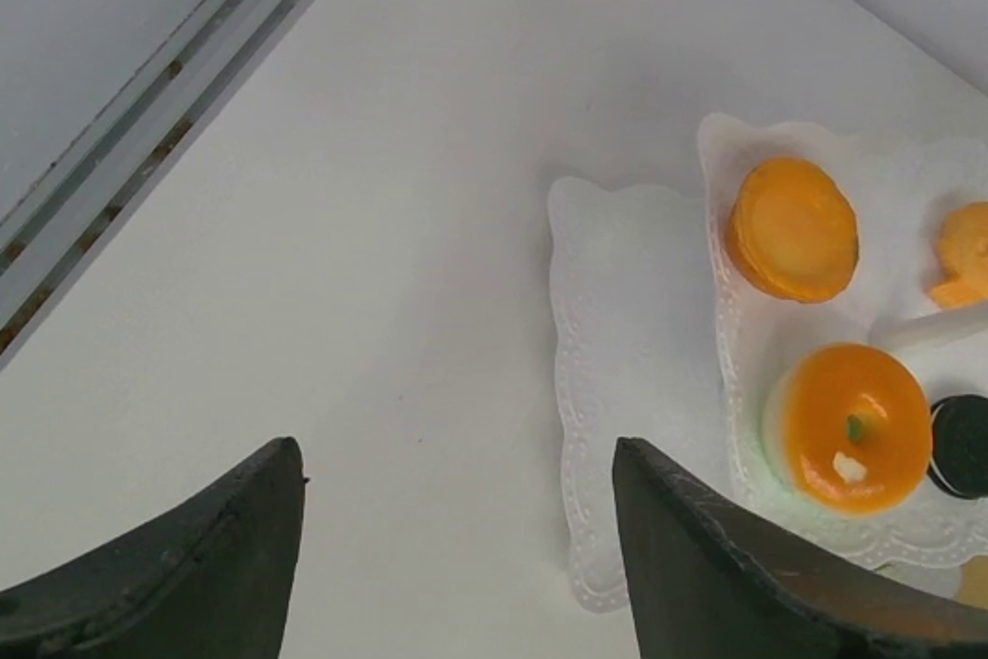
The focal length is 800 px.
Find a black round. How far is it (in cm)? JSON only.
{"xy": [977, 450], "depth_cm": 34.5}
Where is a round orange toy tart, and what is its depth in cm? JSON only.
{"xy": [846, 417], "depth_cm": 30.8}
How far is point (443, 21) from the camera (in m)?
0.499
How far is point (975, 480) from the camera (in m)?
0.342
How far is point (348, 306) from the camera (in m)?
0.439
